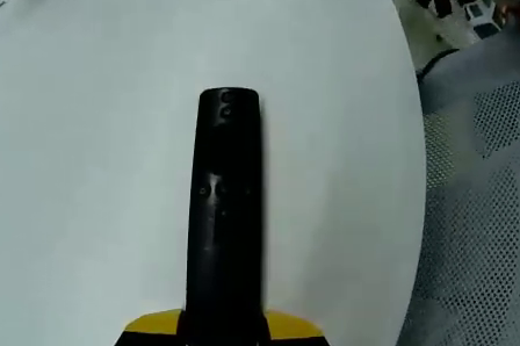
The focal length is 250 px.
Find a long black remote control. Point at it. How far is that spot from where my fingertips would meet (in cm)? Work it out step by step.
Where the fingertips would meet: pixel (221, 284), depth ≈ 12.4 cm
Long black remote control: pixel (222, 317), depth ≈ 10.4 cm
Forward = object depth - fingertip depth = 10.4 - 12.4 = -2.0 cm
Right of the fingertips ≈ 0.0 cm
Down from the fingertips ≈ 0.9 cm
Straight-line distance = sqrt(forward^2 + right^2 + down^2) = sqrt((-2.0)^2 + 0.0^2 + 0.9^2) = 2.2 cm
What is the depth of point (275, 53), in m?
0.17
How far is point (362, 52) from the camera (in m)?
0.17
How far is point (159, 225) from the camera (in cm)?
14.1
